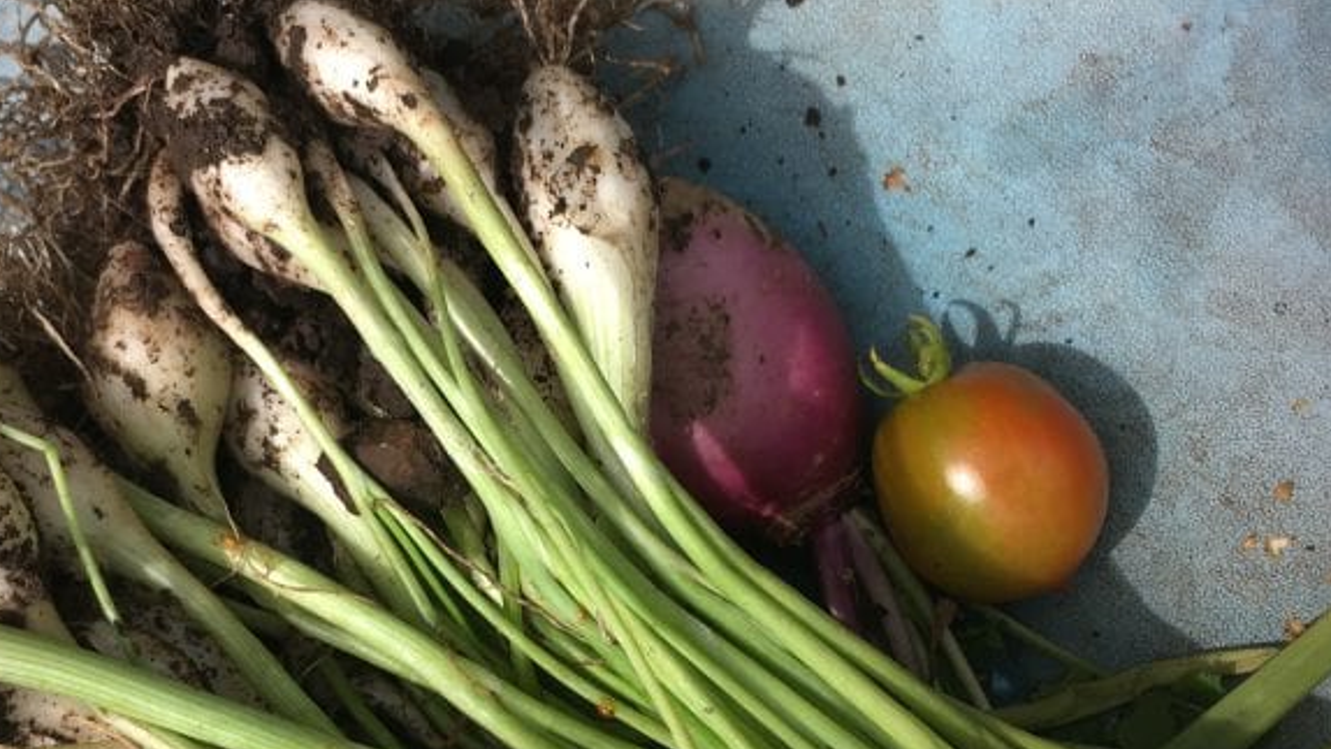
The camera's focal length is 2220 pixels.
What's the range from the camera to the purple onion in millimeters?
439
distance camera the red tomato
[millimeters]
430
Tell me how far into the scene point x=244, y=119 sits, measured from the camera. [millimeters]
407
